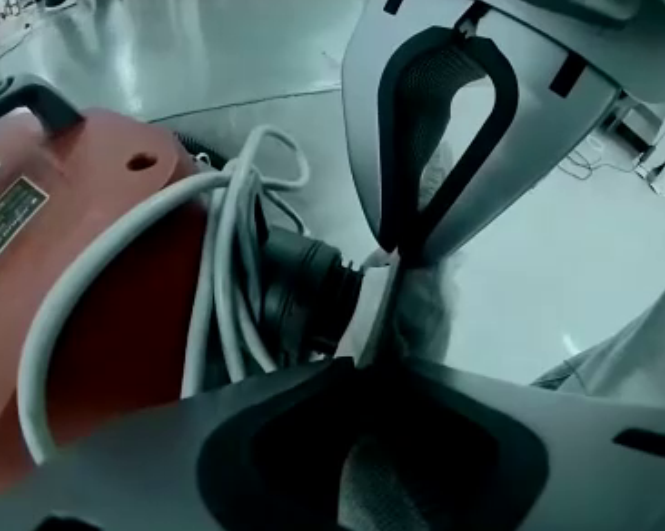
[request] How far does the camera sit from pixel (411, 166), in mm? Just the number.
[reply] 125
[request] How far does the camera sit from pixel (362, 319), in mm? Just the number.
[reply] 125
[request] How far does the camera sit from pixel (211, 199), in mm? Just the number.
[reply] 115
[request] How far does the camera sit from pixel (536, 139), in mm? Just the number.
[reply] 76
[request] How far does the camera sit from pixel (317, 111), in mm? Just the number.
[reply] 416
